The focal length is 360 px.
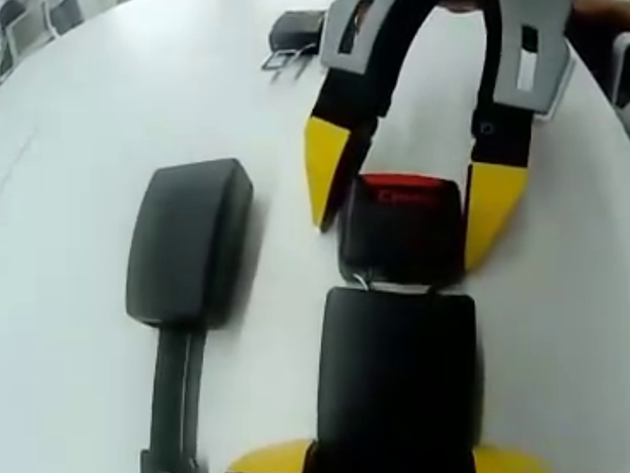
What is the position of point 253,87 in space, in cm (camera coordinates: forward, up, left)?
(24.8, 10.8, 4.8)

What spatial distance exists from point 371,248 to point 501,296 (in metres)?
0.060

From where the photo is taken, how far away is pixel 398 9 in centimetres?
12.9

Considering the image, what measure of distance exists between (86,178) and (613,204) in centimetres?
34.6

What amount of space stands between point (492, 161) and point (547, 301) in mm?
67

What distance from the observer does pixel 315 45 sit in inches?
10.02

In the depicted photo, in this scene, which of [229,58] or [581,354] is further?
[229,58]

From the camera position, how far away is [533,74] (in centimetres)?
10.5

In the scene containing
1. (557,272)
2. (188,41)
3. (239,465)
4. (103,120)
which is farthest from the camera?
(188,41)

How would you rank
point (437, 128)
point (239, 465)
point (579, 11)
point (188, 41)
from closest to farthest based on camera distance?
point (239, 465)
point (437, 128)
point (188, 41)
point (579, 11)

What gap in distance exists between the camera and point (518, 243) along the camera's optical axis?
0.150 m

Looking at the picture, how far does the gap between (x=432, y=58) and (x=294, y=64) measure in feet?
0.341

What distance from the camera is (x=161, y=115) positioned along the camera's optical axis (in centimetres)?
25.2

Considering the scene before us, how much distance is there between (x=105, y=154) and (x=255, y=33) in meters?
0.174

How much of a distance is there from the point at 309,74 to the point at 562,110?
0.181m

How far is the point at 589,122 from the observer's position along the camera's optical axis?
0.191m

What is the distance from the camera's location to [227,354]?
0.473 feet

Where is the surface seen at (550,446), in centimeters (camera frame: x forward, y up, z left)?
(10.0, -7.9, -8.7)

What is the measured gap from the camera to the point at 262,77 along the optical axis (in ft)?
0.834

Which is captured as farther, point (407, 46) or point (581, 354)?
point (407, 46)

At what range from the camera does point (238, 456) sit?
12.0 cm

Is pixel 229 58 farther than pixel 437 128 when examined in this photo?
Yes

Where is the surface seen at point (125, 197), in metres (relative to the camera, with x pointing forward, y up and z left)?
(0.209, 0.027, 0.121)
